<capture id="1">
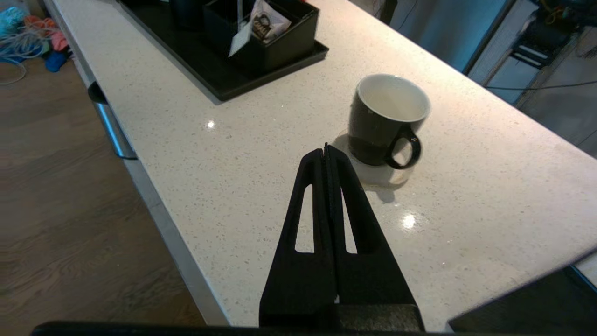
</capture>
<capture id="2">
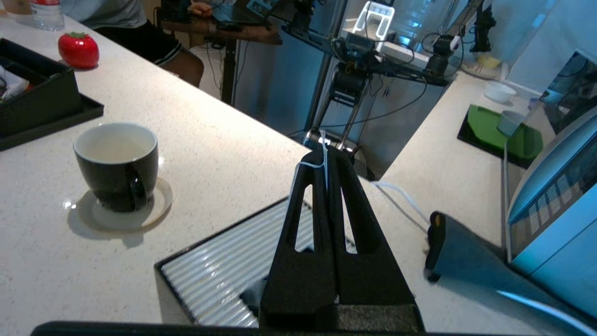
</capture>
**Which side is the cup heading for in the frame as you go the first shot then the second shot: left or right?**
left

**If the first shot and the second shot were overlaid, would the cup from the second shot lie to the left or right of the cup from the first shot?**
left

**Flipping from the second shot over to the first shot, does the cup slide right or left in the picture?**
right

